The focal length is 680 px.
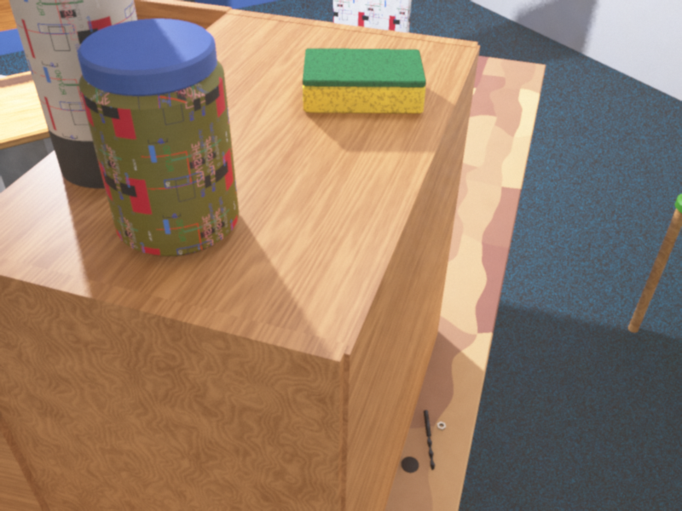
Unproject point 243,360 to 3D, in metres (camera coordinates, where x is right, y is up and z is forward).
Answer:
(-0.057, -0.062, 0.398)

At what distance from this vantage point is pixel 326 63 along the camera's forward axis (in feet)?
1.946

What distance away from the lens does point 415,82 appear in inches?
22.37

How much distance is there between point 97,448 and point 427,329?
40.9cm

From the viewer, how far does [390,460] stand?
0.706 meters

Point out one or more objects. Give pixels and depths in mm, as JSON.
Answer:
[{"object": "coin", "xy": [409, 464], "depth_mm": 811}, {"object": "sponge", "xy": [363, 81], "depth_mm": 568}, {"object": "jar", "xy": [161, 134], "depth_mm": 375}]

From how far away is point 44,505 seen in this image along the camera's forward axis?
627mm

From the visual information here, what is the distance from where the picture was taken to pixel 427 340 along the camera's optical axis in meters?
0.840

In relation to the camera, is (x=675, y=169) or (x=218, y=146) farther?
(x=675, y=169)

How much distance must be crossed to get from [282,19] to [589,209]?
1.946 m

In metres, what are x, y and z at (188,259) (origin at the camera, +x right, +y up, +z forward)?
(-0.098, -0.002, 0.436)

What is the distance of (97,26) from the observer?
0.427m

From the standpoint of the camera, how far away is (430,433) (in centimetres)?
84.2

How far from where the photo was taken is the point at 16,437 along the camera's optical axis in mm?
561

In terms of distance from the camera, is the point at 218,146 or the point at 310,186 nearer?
the point at 218,146

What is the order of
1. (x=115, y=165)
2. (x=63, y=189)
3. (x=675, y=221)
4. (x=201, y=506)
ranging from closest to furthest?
(x=115, y=165) < (x=63, y=189) < (x=201, y=506) < (x=675, y=221)

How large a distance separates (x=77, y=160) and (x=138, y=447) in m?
0.215

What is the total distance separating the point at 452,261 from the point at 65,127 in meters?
0.744
